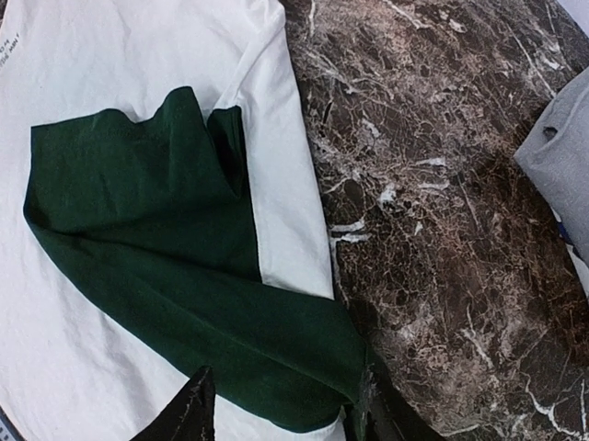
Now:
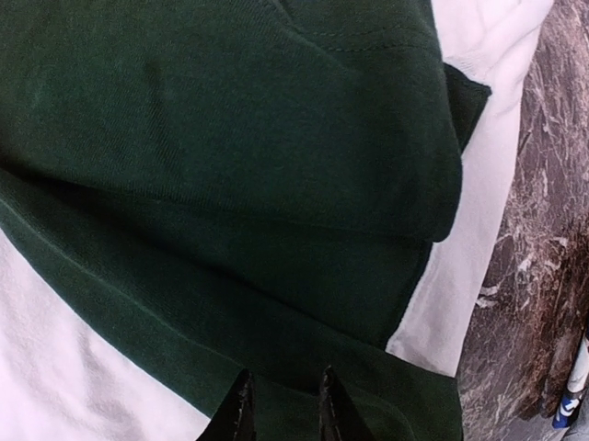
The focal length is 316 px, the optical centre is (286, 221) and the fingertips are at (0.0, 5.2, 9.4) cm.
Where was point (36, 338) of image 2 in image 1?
[80, 318]
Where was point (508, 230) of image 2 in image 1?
[343, 176]
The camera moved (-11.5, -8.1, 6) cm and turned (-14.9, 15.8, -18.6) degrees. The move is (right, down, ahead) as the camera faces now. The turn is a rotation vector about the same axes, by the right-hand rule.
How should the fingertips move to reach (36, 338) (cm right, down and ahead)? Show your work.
In image 1: (80, 318)
Lens distortion: too large to triangulate
Depth by eye ≈ 9.2 cm
Right of the camera ≈ -10.0 cm
Down from the camera ≈ 4.7 cm
Offset = (right, down, depth) - fingertips = (-10.0, 4.7, 9.2) - (0.0, 5.2, 9.4) = (-10.0, -0.5, -0.2) cm
If I closed now, would that point be between the fingertips? no
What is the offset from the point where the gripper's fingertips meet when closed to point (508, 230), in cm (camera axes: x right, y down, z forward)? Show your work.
In image 1: (343, 176)
Lens distortion: too large to triangulate
Depth by eye ≈ 13.5 cm
Right of the camera ≈ 11.5 cm
Down from the camera ≈ 0.5 cm
Offset = (right, down, depth) - fingertips = (11.5, 0.5, 13.5) - (0.0, 5.2, 9.4) = (11.5, -4.7, 4.1) cm
If I closed now, would that point be between the fingertips? no
